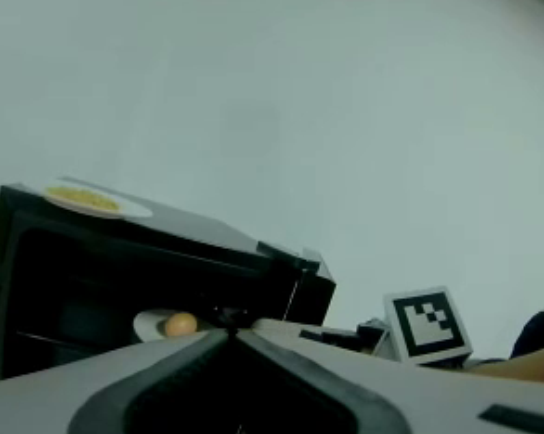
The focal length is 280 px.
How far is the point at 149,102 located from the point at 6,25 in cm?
59.9

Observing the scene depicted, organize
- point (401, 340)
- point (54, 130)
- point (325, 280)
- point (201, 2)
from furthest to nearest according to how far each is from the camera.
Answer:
1. point (201, 2)
2. point (54, 130)
3. point (325, 280)
4. point (401, 340)

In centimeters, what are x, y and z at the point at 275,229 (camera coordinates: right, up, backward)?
(1.4, -4.4, -102.7)

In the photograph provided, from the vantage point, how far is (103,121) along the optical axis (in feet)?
2.701

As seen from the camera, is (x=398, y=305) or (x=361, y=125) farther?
(x=361, y=125)

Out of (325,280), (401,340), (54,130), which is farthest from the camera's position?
(54,130)

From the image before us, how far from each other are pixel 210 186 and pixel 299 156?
1.133ft

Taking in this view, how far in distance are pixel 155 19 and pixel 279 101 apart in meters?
0.622

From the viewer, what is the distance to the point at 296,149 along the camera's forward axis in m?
1.016

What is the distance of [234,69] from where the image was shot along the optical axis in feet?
3.190

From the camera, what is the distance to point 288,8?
974mm

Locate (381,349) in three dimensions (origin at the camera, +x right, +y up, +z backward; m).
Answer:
(0.092, -0.109, -0.220)

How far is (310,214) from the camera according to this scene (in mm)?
1036

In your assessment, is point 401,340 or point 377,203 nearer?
point 401,340

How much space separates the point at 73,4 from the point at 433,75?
52.56 inches

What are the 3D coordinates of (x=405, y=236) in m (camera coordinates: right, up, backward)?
(0.526, -0.081, -1.079)

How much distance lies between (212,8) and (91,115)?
2.173ft

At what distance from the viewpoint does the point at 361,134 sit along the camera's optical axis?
103.5cm

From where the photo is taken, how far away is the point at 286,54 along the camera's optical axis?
3.239ft

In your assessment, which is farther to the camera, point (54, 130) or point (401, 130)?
point (401, 130)

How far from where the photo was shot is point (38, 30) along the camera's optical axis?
0.441m

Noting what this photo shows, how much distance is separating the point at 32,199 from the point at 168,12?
43.06 inches

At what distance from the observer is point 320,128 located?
3.343ft
